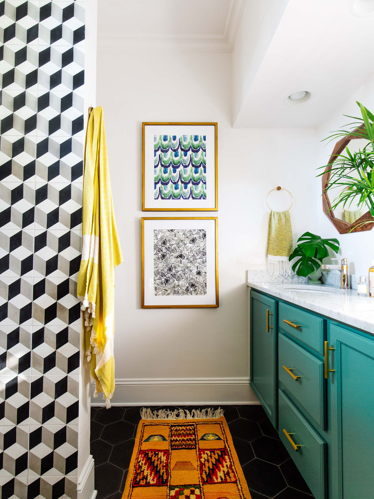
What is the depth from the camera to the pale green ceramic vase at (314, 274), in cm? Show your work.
Opposite edges: (320, 266), (320, 284)
Actual size across the line of sight ~ 13.6 cm
Apparent size = 284 - 266 = 18 px
Focal length ~ 300 px
Distance = focal length * actual size / apparent size = 300 * 13.6 / 18 = 226.7 cm
